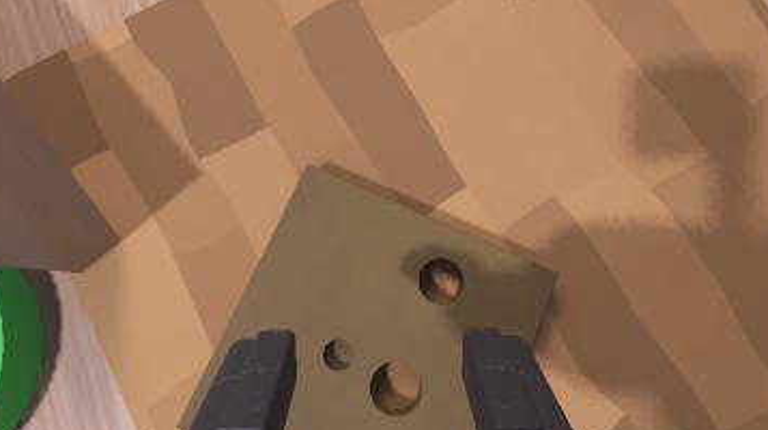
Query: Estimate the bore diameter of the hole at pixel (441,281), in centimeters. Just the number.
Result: 1.9
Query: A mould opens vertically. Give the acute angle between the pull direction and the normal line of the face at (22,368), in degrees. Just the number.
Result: 90
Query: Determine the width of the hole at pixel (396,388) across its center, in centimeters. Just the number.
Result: 2.1
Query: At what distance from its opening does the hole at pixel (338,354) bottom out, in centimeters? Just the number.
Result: 0.8
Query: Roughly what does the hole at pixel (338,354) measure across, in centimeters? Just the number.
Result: 1.3
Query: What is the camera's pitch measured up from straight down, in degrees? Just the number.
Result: 10
